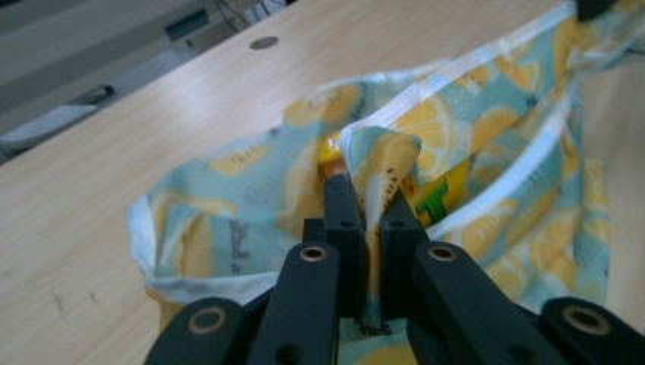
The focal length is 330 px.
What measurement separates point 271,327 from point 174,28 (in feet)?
5.417

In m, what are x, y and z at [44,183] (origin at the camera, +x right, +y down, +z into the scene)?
(-0.311, 0.000, 0.367)

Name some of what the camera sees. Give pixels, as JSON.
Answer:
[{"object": "yellow packet", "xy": [437, 192]}]

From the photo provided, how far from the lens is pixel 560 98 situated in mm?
165

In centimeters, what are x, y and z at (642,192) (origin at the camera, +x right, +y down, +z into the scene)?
(22.0, 0.7, 22.6)

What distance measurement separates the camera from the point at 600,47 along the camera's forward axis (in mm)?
173

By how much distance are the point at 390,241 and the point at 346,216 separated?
0.042ft

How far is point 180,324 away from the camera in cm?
5.4

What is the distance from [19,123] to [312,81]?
1.267 meters

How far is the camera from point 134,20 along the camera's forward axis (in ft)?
4.219

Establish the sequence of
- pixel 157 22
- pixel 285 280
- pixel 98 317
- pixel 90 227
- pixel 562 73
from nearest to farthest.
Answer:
pixel 285 280 < pixel 562 73 < pixel 98 317 < pixel 90 227 < pixel 157 22

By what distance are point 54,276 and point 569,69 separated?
387 millimetres

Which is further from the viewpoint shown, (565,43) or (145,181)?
(145,181)

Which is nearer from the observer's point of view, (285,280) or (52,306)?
(285,280)

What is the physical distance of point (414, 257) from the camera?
2.79 inches

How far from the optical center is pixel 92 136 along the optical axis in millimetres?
424

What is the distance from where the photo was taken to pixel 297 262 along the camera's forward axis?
6.9 centimetres

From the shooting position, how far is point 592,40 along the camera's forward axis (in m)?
0.173
